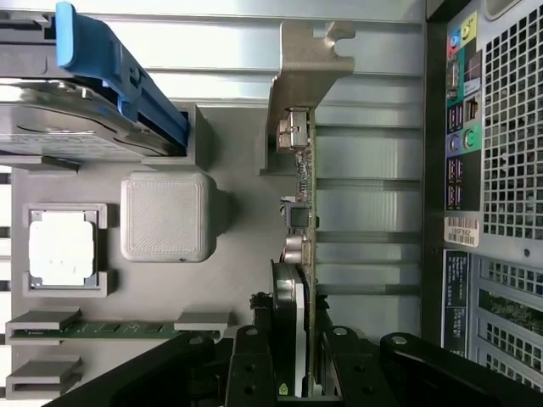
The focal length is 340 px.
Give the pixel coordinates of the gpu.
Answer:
(305,181)

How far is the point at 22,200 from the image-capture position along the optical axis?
0.237m

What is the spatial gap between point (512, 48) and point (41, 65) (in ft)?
0.694

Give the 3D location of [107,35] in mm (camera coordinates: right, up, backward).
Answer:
(-46, 49, -94)

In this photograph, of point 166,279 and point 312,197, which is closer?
point 312,197

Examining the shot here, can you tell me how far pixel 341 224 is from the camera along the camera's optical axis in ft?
0.823

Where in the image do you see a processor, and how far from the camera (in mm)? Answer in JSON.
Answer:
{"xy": [60, 247], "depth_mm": 224}

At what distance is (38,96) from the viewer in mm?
99

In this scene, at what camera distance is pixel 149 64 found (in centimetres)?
24.7

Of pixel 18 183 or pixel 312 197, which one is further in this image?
pixel 18 183

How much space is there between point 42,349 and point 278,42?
28.4cm

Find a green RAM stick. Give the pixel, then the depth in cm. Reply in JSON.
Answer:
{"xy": [110, 330], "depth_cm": 22.3}

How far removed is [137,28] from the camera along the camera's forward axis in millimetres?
246

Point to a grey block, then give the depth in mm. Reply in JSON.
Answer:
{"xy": [165, 216], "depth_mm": 103}

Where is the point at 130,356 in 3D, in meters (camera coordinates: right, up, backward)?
(-0.102, -0.109, -0.241)

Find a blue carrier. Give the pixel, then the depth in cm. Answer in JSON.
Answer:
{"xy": [120, 80], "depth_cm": 10.3}

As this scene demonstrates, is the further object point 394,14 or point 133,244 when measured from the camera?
point 394,14

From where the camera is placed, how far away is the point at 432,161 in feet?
0.769

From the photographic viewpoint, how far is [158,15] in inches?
9.69

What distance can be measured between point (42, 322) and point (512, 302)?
294 millimetres

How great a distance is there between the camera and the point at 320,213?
25.1 cm

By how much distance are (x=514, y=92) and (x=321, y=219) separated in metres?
0.137
